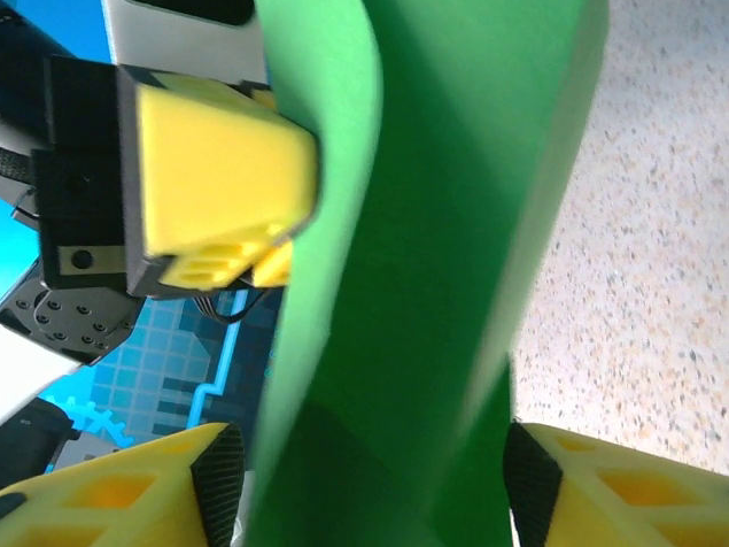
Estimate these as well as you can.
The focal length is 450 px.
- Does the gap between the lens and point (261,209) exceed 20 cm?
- Nope.
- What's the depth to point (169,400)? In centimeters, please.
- About 77.0 cm.
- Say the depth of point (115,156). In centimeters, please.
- About 13.5 cm.
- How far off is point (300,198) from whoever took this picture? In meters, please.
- About 0.085 m.
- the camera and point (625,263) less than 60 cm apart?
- Yep.
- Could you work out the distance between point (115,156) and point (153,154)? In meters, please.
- About 0.061 m.
